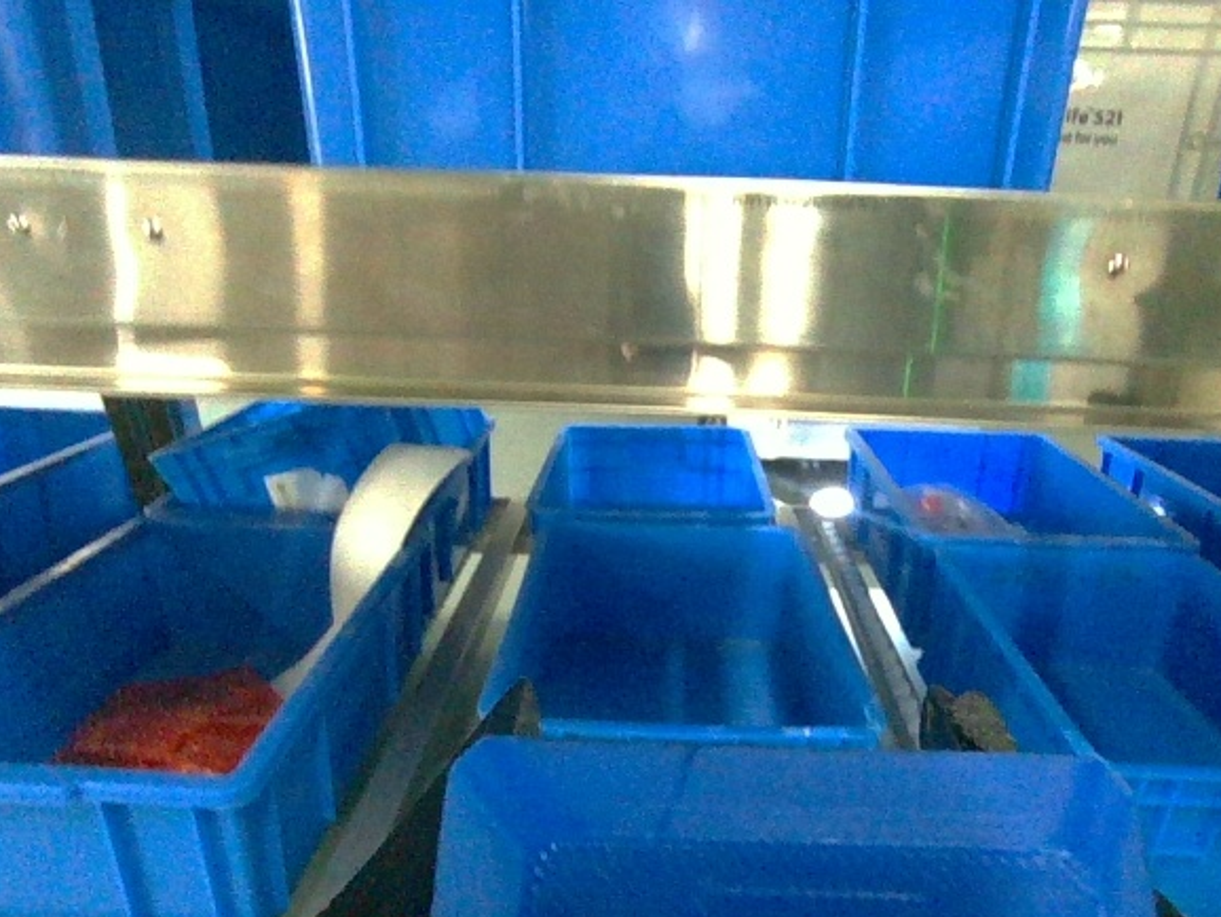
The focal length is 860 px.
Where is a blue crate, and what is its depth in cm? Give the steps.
Position in the image: (620, 875)
Edge pixels: (436, 876), (1146, 876)
Span in the image = 1146 − 436 = 710 px
True span ≈ 5.0 cm
Depth = focal length × true span / span in the image = 860 × 5.0 / 710 = 6.1 cm
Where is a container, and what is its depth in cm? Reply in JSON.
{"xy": [87, 839], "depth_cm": 59.0}
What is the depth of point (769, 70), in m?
0.334
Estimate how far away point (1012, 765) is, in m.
0.065
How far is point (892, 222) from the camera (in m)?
0.342
